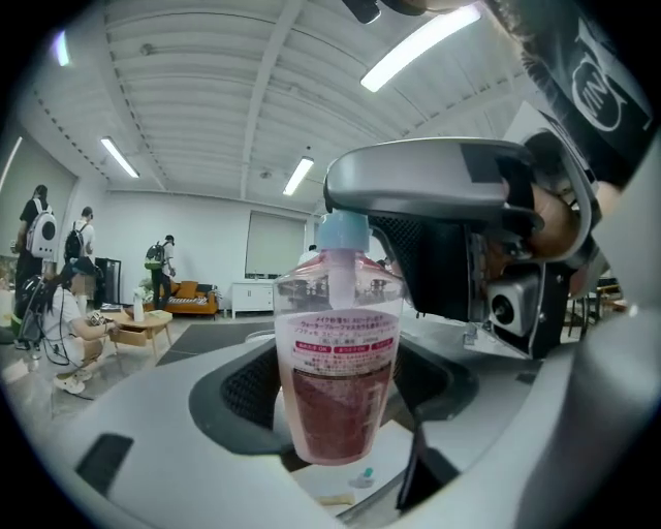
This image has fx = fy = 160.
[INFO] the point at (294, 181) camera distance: 2.54 m
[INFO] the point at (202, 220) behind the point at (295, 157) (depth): 0.62 m
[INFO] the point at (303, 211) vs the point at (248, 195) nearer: the point at (248, 195)
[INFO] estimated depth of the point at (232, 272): 3.37 m
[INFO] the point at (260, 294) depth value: 3.16 m
